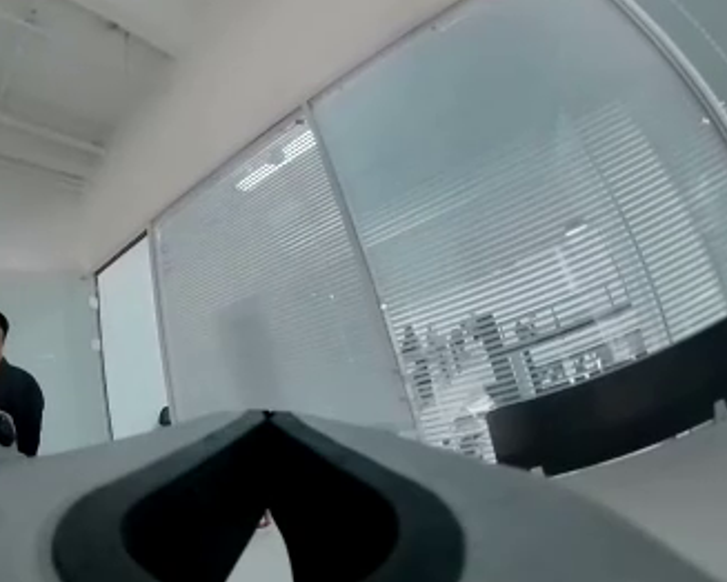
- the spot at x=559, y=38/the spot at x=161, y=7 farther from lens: the spot at x=161, y=7
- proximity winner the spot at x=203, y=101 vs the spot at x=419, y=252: the spot at x=419, y=252
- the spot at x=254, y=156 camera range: 1349 millimeters
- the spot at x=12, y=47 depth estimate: 1025 millimeters
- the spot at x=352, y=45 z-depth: 1151 millimeters
